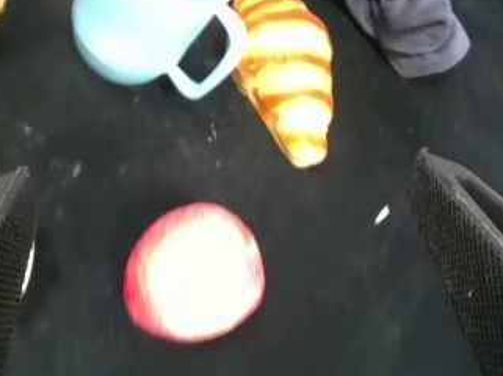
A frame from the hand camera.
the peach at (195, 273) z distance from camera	0.234 m
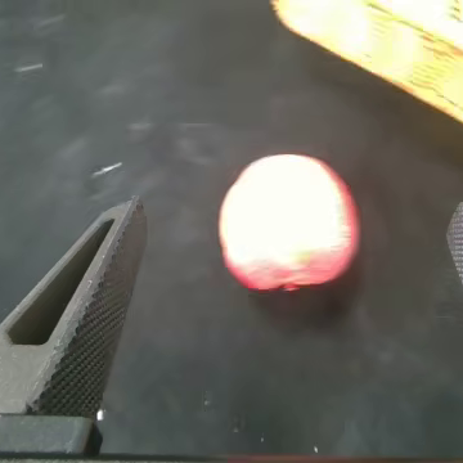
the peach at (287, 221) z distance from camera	0.192 m
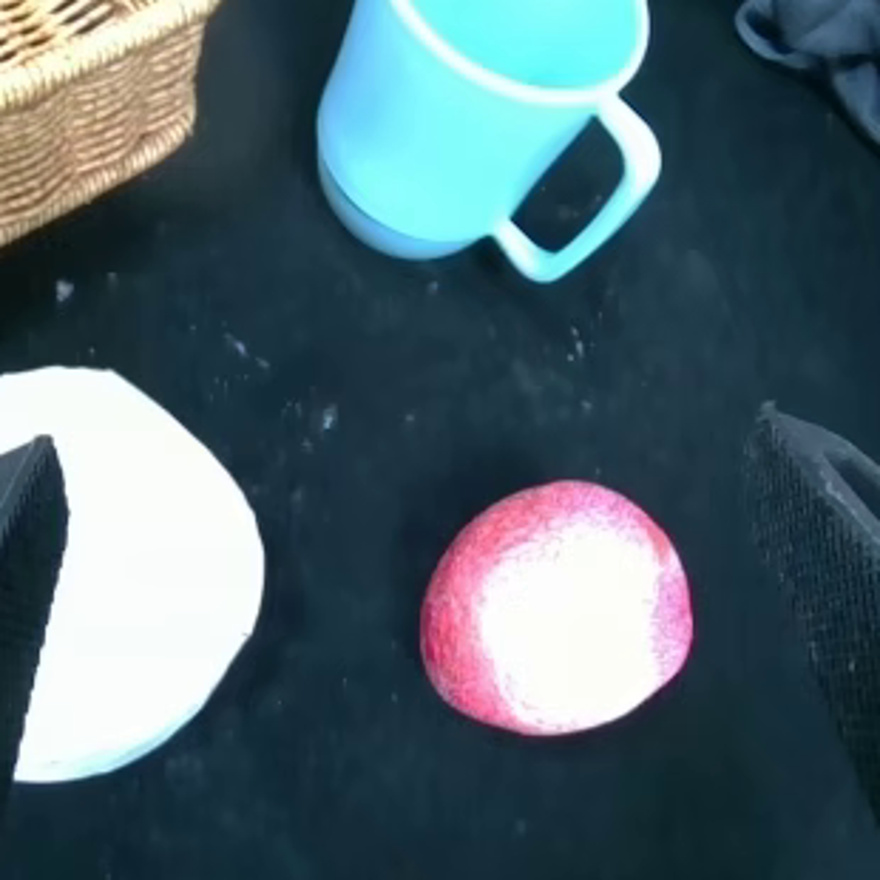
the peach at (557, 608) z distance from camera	0.227 m
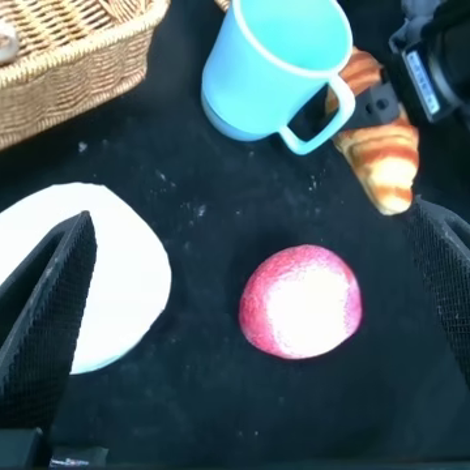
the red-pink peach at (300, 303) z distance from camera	0.233 m
